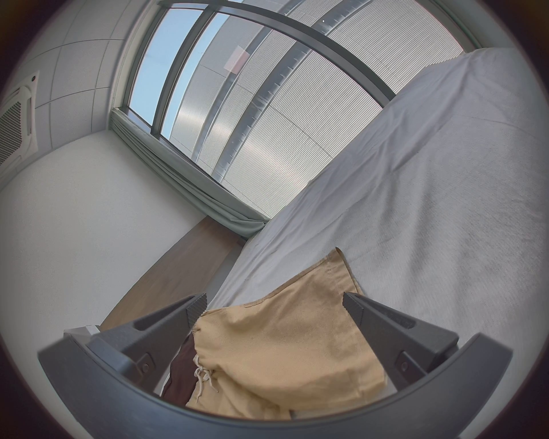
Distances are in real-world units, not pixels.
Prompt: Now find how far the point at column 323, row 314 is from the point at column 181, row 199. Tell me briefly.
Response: I'd say 63.0in.

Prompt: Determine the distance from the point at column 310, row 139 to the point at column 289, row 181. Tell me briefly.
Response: I'd say 13.9in.

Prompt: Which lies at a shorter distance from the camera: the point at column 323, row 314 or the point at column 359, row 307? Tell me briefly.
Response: The point at column 359, row 307 is nearer.

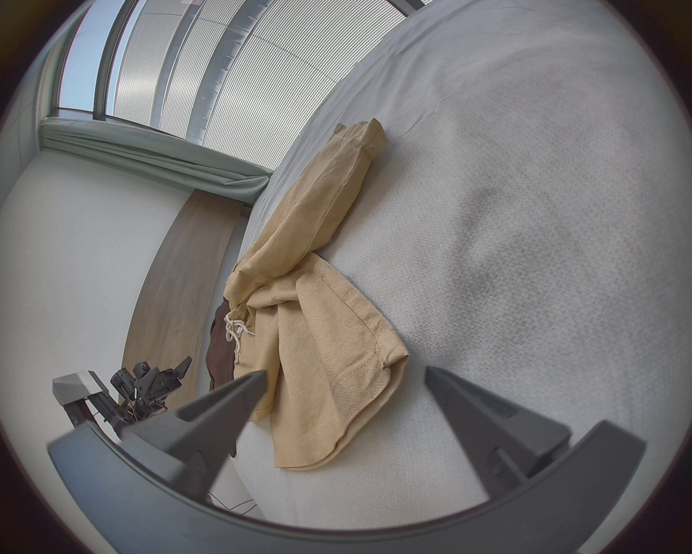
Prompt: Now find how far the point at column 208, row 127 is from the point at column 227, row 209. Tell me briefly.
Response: I'd say 22.2in.

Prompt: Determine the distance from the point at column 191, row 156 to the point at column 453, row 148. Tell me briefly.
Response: I'd say 56.2in.

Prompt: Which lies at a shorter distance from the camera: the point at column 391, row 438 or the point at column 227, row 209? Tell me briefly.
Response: The point at column 391, row 438 is nearer.

